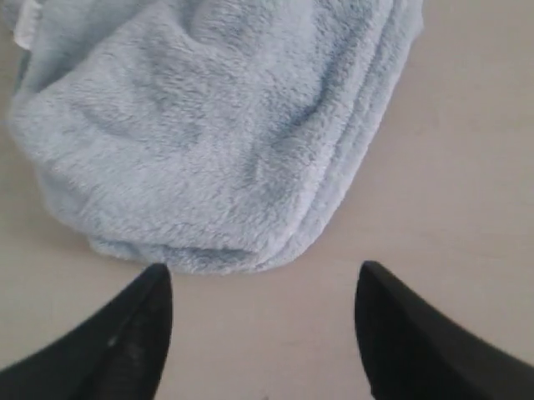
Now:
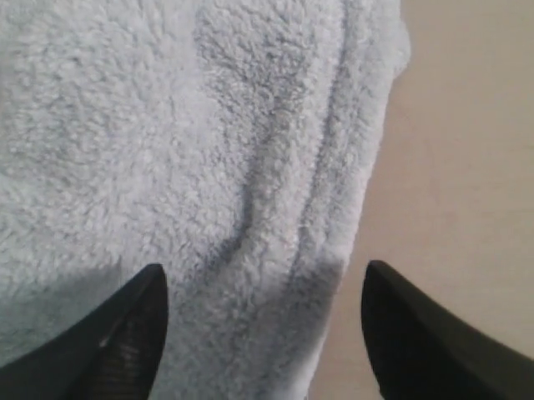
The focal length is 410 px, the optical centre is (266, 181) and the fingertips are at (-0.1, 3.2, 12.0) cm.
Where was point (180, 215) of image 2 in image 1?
[287, 84]
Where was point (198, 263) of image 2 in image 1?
[288, 119]
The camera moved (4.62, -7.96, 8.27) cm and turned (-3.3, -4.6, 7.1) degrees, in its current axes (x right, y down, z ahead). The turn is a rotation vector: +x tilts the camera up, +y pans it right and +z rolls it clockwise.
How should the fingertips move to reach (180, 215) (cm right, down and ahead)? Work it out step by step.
Match in image 1: (287, 84)
Lens distortion: small
With the camera's turn undone = (287, 84) rotated by (3.3, 4.6, -7.1) degrees = (307, 54)
Parallax in y = 54 - 215 = -161 px
Pixels from centre = 54 - 181 = -127 px
Depth = (focal length * move down - pixels from centre * move ahead) / parallax = (410 * (-7.96) - (-127) * 8.27) / (-161) = (-3263.6 - (-1050.29)) / (-161) = -2213.31 / (-161) = 13.7 cm
Right of the camera = (x - centre x) * depth / focal length = (180 - 266) * 13.7 / 410 = -2.9 cm
Down from the camera = (y - centre y) * depth / focal length = (215 - 181) * 13.7 / 410 = 1.1 cm
From the fingertips = (right, down, depth) - fingertips = (-2.9, 1.1, 13.7) - (-0.1, 3.2, 12.0) = (-2.8, -2.1, 1.7) cm
Would closing now pinch that exact spot? no
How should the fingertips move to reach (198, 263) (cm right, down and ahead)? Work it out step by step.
Match in image 1: (288, 119)
Lens distortion: small
With the camera's turn undone = (288, 119) rotated by (3.3, 4.6, -7.1) degrees = (312, 90)
Parallax in y = 90 - 263 = -173 px
Pixels from centre = 90 - 181 = -91 px
Depth = (focal length * move down - pixels from centre * move ahead) / parallax = (410 * (-7.96) - (-91) * 8.27) / (-173) = (-3263.6 - (-752.57)) / (-173) = -2511.03 / (-173) = 14.5 cm
Right of the camera = (x - centre x) * depth / focal length = (198 - 266) * 14.5 / 410 = -2.4 cm
Down from the camera = (y - centre y) * depth / focal length = (263 - 181) * 14.5 / 410 = 2.9 cm
From the fingertips = (right, down, depth) - fingertips = (-2.4, 2.9, 14.5) - (-0.1, 3.2, 12.0) = (-2.3, -0.3, 2.5) cm
Would closing now pinch that exact spot? no
